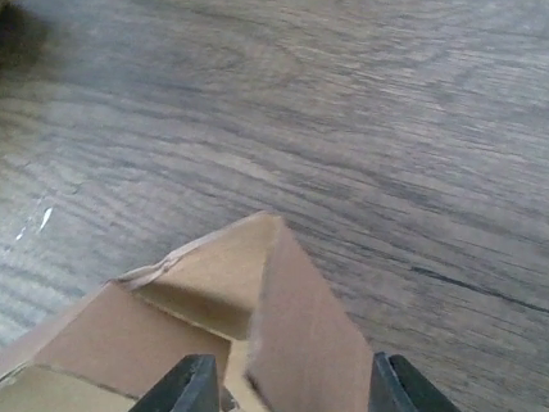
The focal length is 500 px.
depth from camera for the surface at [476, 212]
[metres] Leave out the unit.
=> 0.19
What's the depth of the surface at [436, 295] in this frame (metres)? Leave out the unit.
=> 0.18
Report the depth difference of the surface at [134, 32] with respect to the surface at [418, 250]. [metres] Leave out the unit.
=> 0.11
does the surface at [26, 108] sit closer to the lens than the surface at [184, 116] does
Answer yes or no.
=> No.
